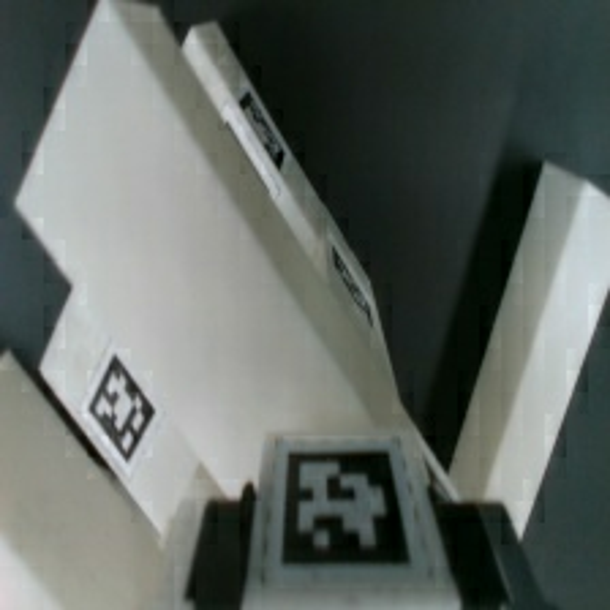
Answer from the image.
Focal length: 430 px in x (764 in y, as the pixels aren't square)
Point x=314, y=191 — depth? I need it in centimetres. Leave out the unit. 17.8
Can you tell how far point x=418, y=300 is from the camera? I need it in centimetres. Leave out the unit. 19.1
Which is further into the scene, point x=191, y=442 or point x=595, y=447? point x=595, y=447
